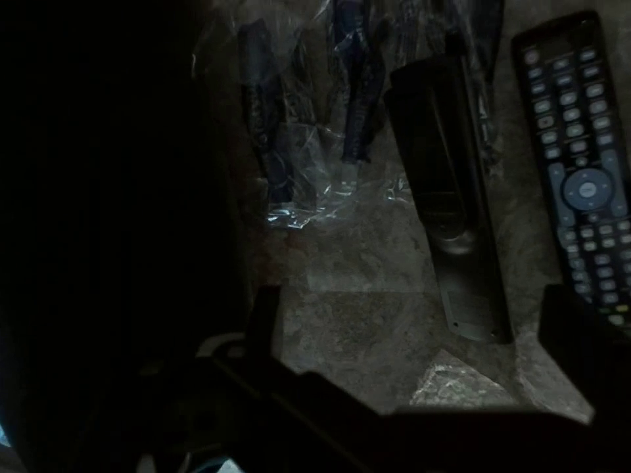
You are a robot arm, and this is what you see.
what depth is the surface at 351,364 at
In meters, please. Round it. 0.41
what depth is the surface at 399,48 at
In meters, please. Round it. 0.31
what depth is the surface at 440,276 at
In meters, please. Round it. 0.33
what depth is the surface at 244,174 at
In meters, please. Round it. 0.39
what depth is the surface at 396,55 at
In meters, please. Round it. 0.31
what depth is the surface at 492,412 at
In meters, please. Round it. 0.10
